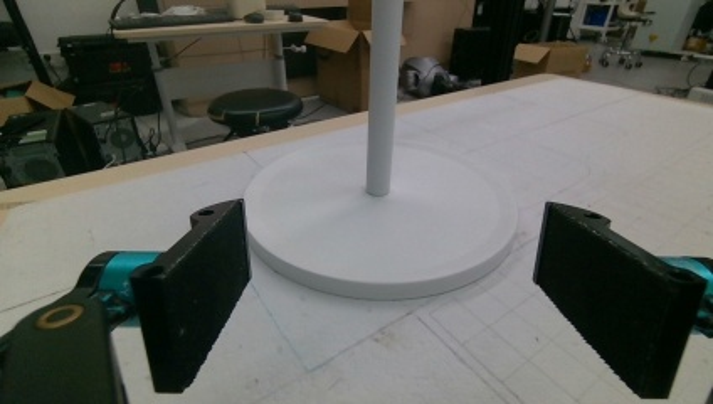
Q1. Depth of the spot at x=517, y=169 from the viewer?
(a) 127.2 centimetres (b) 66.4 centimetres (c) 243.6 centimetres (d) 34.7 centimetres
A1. d

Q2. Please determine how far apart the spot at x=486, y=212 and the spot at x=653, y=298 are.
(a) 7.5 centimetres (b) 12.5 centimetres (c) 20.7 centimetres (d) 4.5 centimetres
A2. c

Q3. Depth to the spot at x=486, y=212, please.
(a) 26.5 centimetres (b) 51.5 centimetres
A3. a

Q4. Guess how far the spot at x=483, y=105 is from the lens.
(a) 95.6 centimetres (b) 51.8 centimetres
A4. b

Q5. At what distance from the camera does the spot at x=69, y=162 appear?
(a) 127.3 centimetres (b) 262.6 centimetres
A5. a

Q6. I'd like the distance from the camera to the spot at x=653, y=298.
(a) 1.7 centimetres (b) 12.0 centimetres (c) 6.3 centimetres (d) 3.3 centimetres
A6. c

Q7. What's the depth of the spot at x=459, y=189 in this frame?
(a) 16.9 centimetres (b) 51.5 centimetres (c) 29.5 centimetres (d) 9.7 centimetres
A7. c

